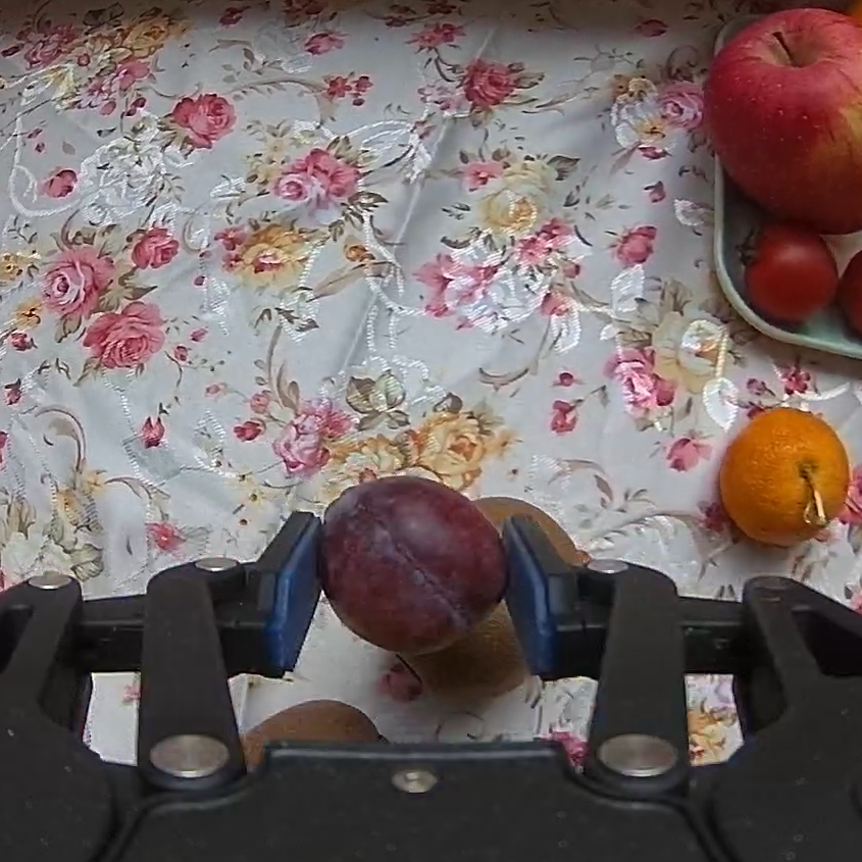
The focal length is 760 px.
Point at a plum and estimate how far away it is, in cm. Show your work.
Pixel: (415, 563)
Endpoints: (414, 477), (414, 654)
Span in pixels = 654 - 477 = 177 px
Real span ≈ 3.2 cm
Depth = focal length * real span / span in pixels = 760 * 3.2 / 177 = 13.7 cm
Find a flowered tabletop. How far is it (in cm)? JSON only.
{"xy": [207, 259], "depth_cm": 25.5}
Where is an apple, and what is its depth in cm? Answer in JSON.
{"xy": [809, 117], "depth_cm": 20.2}
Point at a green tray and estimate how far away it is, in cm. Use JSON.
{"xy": [807, 334], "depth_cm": 24.7}
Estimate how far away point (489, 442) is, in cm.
23.9
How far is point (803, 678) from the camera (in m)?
0.07
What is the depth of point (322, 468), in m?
0.24
